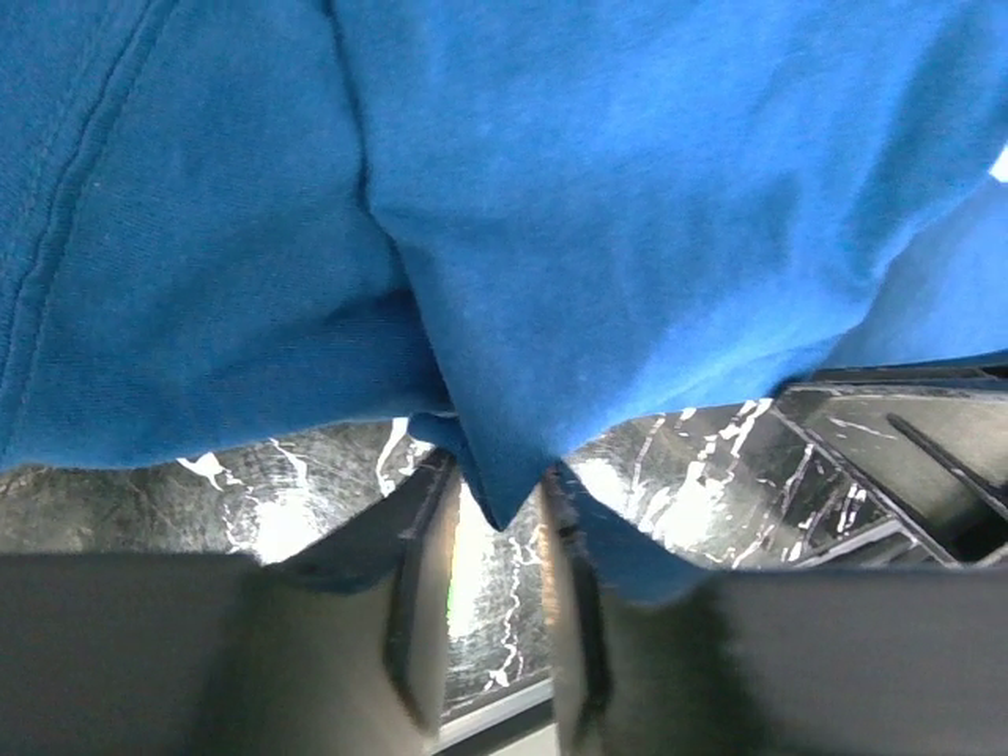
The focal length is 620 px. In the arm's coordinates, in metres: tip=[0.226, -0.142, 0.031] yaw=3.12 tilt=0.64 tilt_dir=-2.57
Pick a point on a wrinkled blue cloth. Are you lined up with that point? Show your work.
Wrinkled blue cloth: at (526, 224)
Going straight down, the gripper lands at: (498, 463)
Error right in the image ≈ 0.011 m
Error up in the image ≈ 0.056 m
Image right, in the arm's axes = (cos(yaw), sin(yaw)) = (cos(3.12), sin(3.12)) = (-1.000, 0.022)
Image up, in the arm's axes = (-sin(yaw), cos(yaw)) = (-0.022, -1.000)
Move = error right * image right + error up * image up = 0.011 * (-1.000, 0.022) + 0.056 * (-0.022, -1.000) = (-0.012, -0.056) m
Target = tip + move = (0.226, -0.142) + (-0.012, -0.056) = (0.214, -0.198) m
Distance to move = sqrt((-0.012)^2 + (-0.056)^2) = 0.057 m
Lined up (within 0.02 m)? 0.057 >= 0.02, so no
